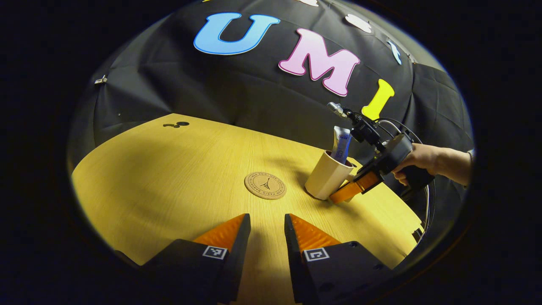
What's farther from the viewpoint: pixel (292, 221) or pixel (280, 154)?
pixel (280, 154)
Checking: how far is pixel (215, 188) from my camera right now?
8.5in
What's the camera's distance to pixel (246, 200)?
8.5in
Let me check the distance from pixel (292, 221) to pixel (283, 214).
3.5in
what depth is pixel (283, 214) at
8.2in
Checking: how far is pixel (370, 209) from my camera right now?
11.3in
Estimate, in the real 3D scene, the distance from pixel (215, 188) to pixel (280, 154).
11.1in
